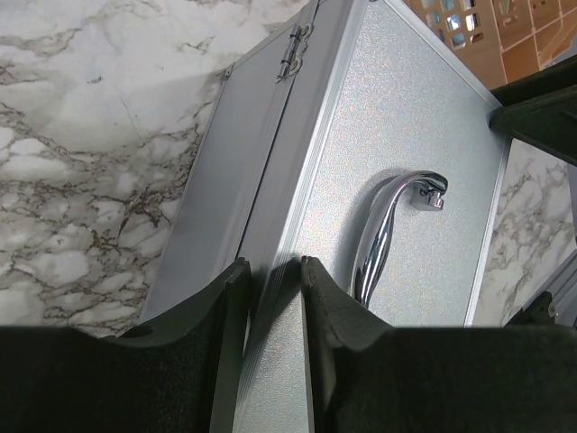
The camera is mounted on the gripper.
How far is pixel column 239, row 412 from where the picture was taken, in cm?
13.4cm.
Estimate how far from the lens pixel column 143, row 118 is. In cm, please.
25.8cm.
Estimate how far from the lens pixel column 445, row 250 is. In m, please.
0.198m.
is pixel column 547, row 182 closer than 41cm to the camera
No.
